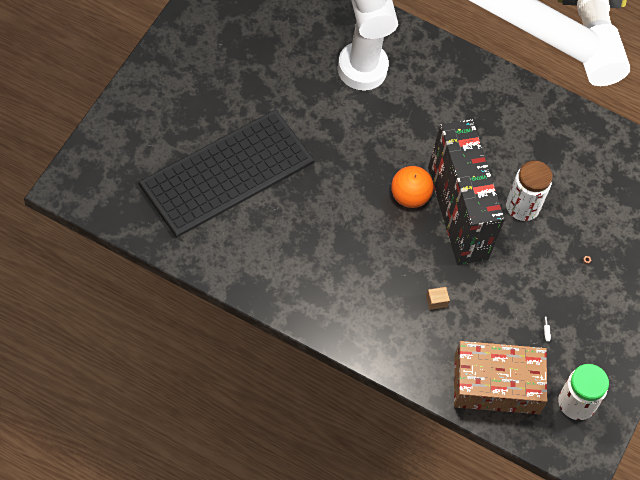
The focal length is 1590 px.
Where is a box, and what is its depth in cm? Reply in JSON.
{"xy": [465, 192], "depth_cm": 277.5}
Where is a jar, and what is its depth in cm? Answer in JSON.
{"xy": [583, 392], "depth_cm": 267.7}
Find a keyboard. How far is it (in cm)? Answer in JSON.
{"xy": [226, 173], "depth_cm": 291.0}
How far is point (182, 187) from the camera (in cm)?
288.9
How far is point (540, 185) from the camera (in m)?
2.83
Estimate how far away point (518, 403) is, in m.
2.72
